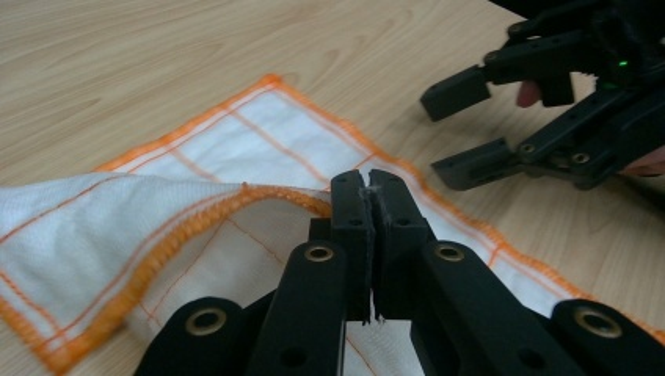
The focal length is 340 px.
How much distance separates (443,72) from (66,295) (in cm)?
28.9

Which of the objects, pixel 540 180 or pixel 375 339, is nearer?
pixel 375 339

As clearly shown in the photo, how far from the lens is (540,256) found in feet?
0.628

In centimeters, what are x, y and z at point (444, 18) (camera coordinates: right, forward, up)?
(11.4, 34.5, 17.4)

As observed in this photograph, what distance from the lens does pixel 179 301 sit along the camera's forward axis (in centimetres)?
14.7

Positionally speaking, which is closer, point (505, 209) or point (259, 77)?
point (505, 209)

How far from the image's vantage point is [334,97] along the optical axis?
0.810 feet

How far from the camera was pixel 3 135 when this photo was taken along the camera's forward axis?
7.44 inches

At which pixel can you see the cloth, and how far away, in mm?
(236, 148), 206 mm

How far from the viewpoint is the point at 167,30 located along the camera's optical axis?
267 mm

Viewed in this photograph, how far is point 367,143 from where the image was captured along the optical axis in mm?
224

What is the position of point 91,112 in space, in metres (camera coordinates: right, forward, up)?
(-0.148, 0.208, 0.047)

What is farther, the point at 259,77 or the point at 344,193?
the point at 259,77

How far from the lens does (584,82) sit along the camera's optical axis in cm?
30.3

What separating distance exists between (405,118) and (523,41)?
0.084m

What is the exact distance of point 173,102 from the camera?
0.222 metres

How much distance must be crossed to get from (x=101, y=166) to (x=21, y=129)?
2.22 inches

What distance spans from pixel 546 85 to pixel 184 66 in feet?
0.790
